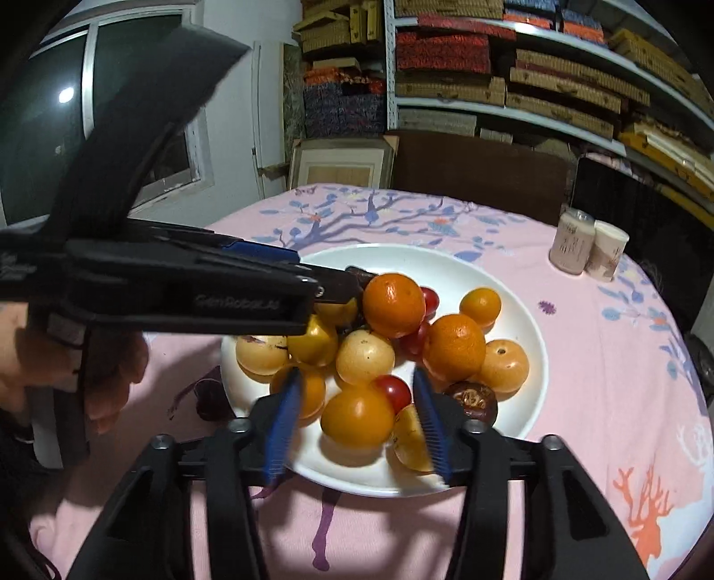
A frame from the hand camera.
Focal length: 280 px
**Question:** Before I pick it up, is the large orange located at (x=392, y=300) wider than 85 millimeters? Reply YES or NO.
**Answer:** NO

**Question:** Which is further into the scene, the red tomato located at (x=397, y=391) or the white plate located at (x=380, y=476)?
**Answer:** That's the red tomato.

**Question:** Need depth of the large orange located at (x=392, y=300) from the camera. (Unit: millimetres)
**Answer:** 180 millimeters or so.

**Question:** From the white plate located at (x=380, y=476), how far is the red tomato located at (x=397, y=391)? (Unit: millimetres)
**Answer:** ~53 millimeters

